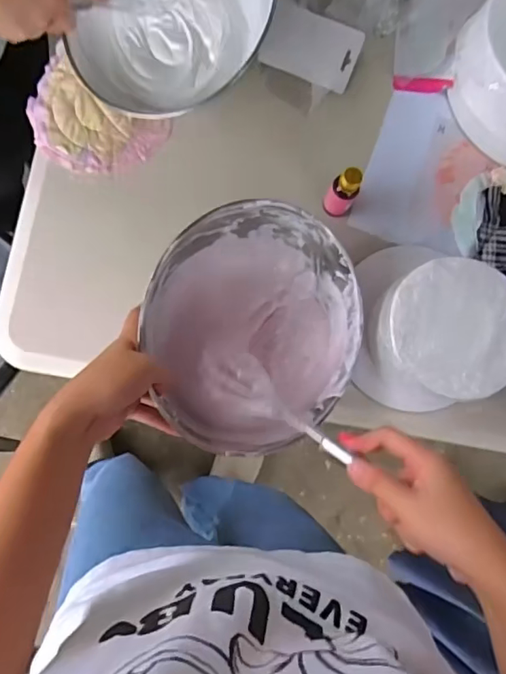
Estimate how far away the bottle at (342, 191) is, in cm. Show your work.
Endpoints: (356, 167), (330, 215)
Real size ~ 6.2 cm
Apparent size = sqrt((356 - 330)**2 + (215 - 167)**2) = 55 px
Focal length ~ 520 px
Depth = focal length * real size / apparent size = 520 * 6.2 / 55 = 58.6 cm
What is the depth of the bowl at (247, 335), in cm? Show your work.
Endpoints: (249, 199), (249, 454)
Real size ~ 25.5 cm
Apparent size = 454 - 199 = 255 px
Depth = focal length * real size / apparent size = 520 * 25.5 / 255 = 52.0 cm
